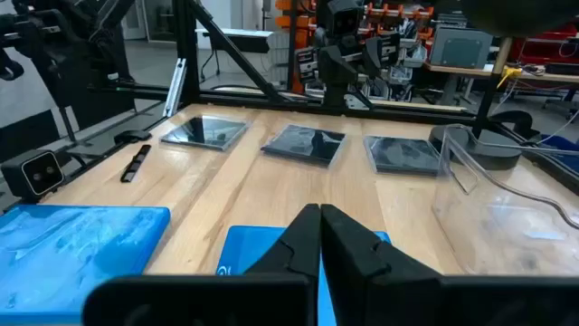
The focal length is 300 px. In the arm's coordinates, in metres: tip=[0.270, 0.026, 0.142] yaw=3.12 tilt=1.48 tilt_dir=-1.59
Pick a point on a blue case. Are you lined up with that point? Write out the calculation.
Blue case: at (73, 245)
Spot straight below the gripper: below the picture
Error right in the picture ≈ -0.204 m
Error up in the picture ≈ 0.118 m
Picture right, in the arm's axes = (cos(yaw), sin(yaw)) = (cos(3.12), sin(3.12)) = (-1.000, 0.022)
Picture up, in the arm's axes = (-sin(yaw), cos(yaw)) = (-0.022, -1.000)
Move = error right · picture right + error up · picture up = -0.204 · (-1.000, 0.022) + 0.118 · (-0.022, -1.000) = (0.201, -0.122) m
New position = tip + move = (0.270, 0.026) + (0.201, -0.122) = (0.471, -0.096) m
Distance to move = √(0.201² + (-0.122)²) = 0.235 m
Lined up (within 0.02 m)? 0.235 ≥ 0.02, so no
